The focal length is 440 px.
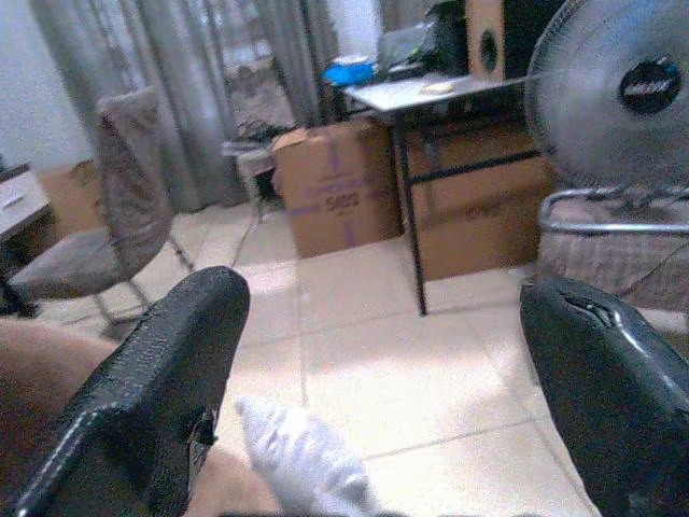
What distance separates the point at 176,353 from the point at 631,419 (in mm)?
66

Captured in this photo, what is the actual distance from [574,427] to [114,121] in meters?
1.30

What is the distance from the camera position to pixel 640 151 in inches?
34.57

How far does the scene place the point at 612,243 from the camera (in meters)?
0.90

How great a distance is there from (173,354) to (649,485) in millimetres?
70

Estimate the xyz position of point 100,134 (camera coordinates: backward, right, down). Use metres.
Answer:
(-1.149, -0.646, -0.323)

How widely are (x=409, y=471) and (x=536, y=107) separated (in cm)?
87.1

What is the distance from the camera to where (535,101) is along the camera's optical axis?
98.6cm

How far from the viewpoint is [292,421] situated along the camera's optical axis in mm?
723

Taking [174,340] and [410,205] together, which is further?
[410,205]

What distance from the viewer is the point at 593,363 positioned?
0.235 feet

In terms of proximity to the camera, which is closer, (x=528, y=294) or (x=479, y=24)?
(x=528, y=294)

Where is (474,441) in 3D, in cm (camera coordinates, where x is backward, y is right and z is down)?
(-103.1, 29.8, 43.1)

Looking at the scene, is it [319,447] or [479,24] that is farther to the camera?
[479,24]

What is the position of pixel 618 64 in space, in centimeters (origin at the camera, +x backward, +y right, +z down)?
(-83.9, 51.9, -37.0)

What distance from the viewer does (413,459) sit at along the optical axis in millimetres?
1018

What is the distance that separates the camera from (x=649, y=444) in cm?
5.9

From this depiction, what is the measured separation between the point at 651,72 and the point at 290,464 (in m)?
0.94

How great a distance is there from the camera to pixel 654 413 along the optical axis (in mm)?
59

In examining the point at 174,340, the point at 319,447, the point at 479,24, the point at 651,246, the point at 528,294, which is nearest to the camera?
the point at 174,340

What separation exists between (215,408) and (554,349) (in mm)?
65

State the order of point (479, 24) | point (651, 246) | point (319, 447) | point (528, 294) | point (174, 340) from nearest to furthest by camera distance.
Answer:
point (174, 340) → point (528, 294) → point (319, 447) → point (651, 246) → point (479, 24)

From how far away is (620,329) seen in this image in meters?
0.07
